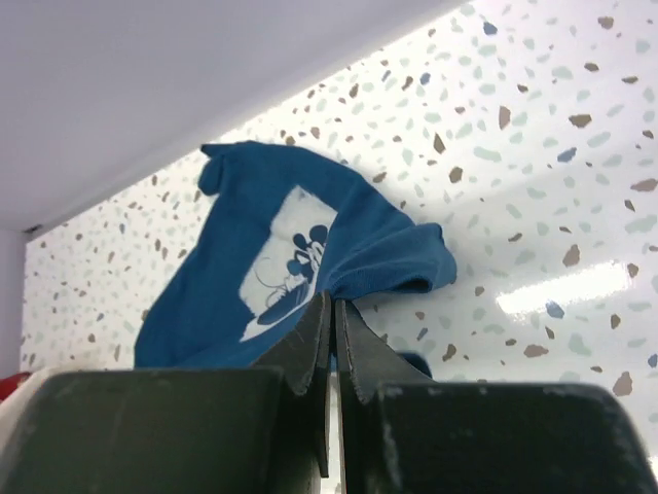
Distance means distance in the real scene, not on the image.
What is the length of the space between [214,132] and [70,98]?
0.196 metres

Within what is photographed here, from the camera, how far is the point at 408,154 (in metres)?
0.481

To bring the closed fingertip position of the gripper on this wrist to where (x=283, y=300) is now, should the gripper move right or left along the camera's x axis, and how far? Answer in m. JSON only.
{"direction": "left", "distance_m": 0.067}

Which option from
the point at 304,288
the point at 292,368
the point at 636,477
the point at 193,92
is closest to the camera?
the point at 636,477

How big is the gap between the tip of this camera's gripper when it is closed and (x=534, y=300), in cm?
30.9

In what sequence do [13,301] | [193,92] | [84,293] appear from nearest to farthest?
[193,92]
[84,293]
[13,301]

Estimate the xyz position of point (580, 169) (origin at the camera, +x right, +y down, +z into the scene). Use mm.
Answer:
(240, -83, 395)

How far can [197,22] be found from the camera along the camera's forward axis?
480mm

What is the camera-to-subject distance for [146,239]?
2.169 feet

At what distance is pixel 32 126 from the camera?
58.3 cm

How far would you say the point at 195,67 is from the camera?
0.541 metres

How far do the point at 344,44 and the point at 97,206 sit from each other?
1.747 ft

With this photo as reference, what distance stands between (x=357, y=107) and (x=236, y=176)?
0.190 meters

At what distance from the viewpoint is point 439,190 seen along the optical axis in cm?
45.5

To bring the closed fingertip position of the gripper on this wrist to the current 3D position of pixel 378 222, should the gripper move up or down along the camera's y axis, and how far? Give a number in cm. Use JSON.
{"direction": "up", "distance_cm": 5.2}

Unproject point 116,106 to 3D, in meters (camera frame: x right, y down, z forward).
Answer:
(-0.319, -0.212, 0.578)

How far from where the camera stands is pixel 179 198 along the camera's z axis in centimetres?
64.5

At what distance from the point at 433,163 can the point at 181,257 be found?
39.6 centimetres

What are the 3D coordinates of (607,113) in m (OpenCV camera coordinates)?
(0.266, -0.137, 0.394)

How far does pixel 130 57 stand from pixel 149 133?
15.1 centimetres

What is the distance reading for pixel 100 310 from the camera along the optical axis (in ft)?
2.223

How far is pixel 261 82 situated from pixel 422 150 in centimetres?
27.1

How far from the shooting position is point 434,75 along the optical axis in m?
0.487

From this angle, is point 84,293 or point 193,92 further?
point 84,293

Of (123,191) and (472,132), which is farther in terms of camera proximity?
(123,191)

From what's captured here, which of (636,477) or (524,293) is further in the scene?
(524,293)

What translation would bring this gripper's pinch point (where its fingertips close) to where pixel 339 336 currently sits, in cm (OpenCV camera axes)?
(0.2, 0.3, -4.7)
